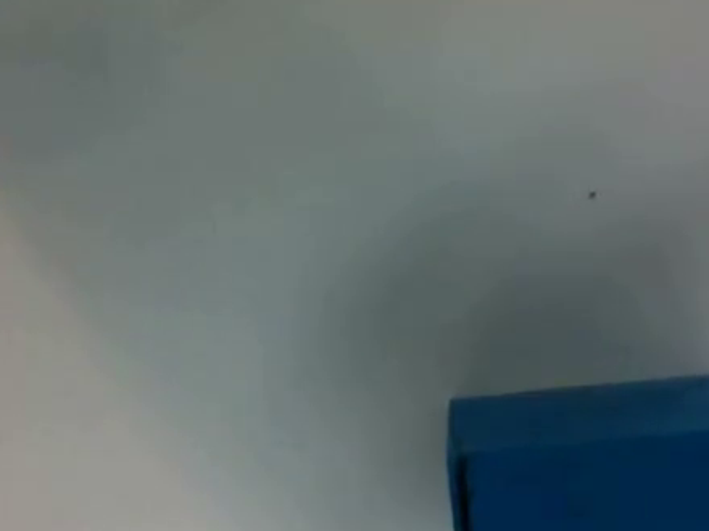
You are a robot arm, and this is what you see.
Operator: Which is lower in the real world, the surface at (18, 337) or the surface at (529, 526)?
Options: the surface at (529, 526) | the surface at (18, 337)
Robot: the surface at (18, 337)
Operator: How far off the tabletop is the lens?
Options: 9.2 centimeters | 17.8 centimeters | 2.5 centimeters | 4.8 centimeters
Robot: 17.8 centimeters
